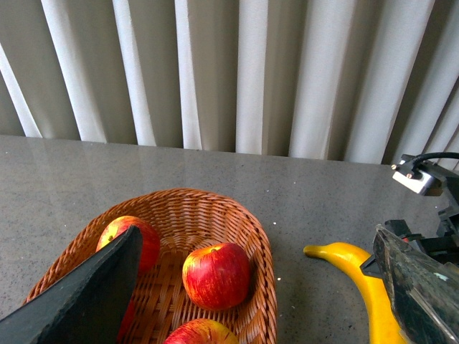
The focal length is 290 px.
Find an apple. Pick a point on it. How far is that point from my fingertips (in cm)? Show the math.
Where the fingertips would meet: pixel (254, 236), depth ≈ 10.2 cm
Apple: pixel (216, 272), depth ≈ 28.2 cm
Forward = object depth − fingertip depth = 28.2 − 10.2 = 18.0 cm
Right of the fingertips ≈ -2.1 cm
Down from the fingertips ≈ 7.4 cm
Total distance = √(forward² + right² + down²) = √(18.0² + (-2.1)² + 7.4²) = 19.6 cm
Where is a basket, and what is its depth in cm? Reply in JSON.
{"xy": [191, 218], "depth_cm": 43.4}
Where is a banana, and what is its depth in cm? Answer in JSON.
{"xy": [345, 256], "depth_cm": 38.3}
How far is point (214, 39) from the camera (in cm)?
56.7
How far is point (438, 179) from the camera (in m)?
0.25
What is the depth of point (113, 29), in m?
0.61
